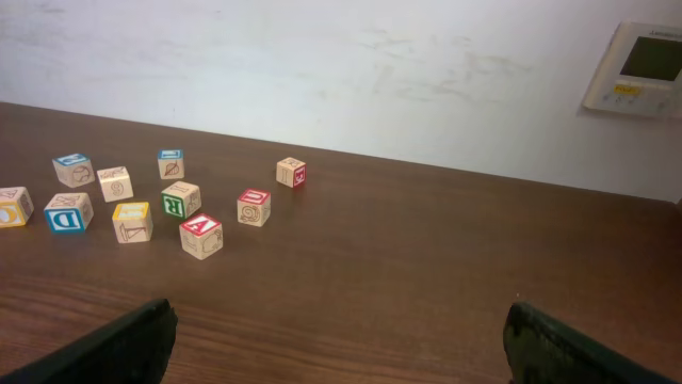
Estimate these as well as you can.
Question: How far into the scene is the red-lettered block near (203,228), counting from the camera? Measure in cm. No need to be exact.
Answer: 34cm

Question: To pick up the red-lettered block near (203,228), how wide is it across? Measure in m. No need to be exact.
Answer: 0.04m

